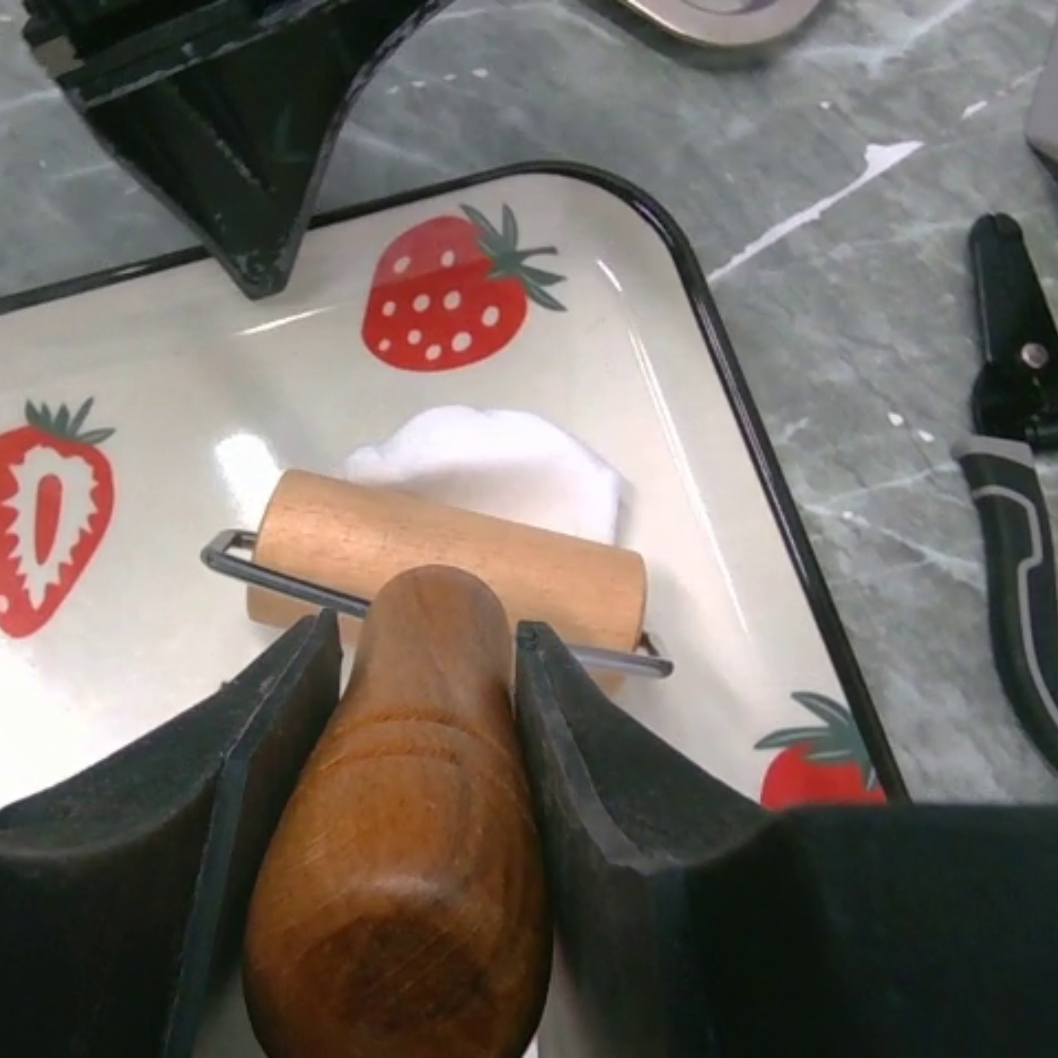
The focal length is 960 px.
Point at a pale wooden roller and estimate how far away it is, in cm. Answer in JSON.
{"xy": [349, 534], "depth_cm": 22.7}
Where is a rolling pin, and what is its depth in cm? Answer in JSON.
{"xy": [400, 935], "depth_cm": 8.3}
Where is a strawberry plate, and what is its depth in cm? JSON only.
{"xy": [62, 428], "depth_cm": 27.7}
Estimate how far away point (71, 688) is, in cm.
26.1
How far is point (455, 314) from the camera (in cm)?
29.2
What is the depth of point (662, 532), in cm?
27.9
